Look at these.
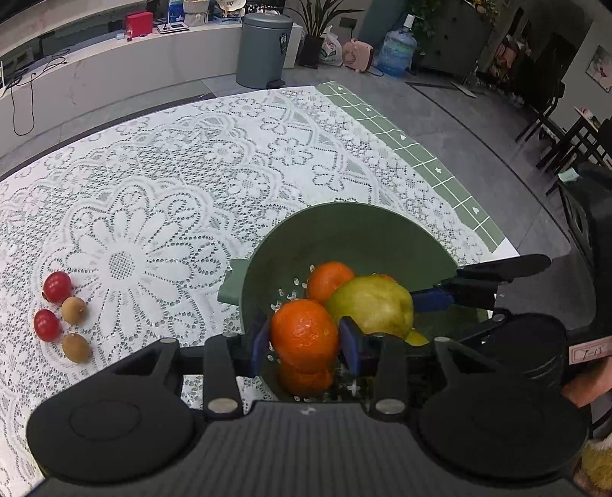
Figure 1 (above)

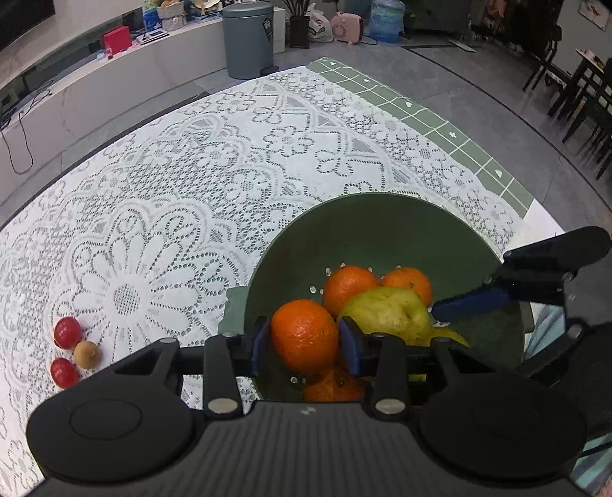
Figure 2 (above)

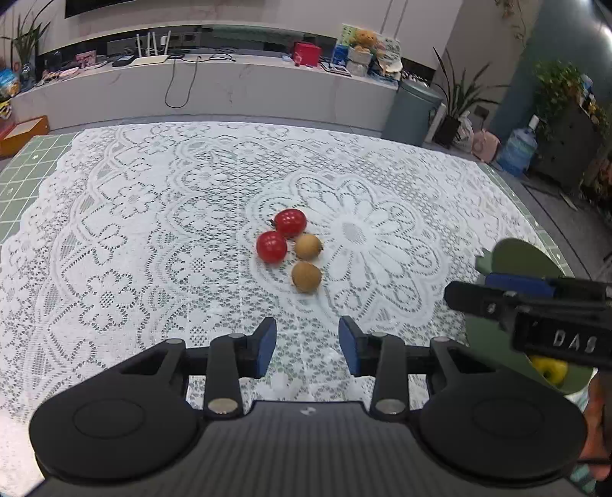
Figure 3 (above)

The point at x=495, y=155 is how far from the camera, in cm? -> 184.5 cm
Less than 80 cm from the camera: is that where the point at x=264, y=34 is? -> no
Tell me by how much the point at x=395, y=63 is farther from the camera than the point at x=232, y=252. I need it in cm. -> 114.3 cm
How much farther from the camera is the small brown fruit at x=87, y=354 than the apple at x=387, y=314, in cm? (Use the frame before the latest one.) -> 2.7 cm
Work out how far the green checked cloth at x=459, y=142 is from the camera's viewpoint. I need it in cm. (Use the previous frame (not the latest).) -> 39.6 cm
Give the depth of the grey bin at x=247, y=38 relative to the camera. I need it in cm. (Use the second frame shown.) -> 104.8 cm
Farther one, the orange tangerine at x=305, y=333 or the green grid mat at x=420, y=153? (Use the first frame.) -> the green grid mat
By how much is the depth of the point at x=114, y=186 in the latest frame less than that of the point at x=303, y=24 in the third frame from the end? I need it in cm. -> 111.1 cm
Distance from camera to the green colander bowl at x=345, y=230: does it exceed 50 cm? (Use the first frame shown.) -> no
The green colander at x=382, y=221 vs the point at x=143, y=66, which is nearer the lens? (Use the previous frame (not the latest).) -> the green colander at x=382, y=221
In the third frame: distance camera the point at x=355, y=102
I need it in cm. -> 146.0 cm
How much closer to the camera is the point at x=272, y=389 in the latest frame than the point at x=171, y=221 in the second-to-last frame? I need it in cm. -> 8.4 cm
